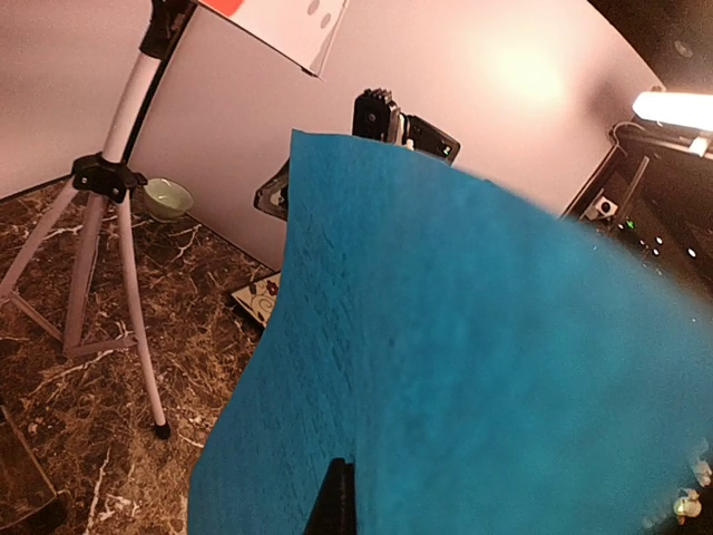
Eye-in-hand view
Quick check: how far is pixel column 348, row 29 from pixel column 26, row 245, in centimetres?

They're about 72.8 centimetres apart.

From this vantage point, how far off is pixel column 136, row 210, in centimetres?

The camera is 74.2 centimetres from pixel column 136, row 210.

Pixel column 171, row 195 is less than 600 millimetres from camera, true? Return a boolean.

false

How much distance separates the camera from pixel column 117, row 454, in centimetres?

Somewhere near 35.8 centimetres.

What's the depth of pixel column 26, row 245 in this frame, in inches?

Roughly 10.4 inches.

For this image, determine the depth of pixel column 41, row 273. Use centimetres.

It's roughly 46.8 centimetres from the lens.

